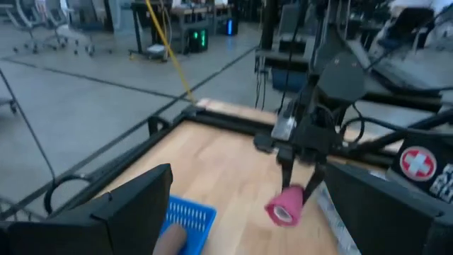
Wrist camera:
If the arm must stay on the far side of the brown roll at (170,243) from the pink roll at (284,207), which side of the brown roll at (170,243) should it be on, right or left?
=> left
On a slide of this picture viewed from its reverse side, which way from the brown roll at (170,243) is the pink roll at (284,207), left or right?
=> left
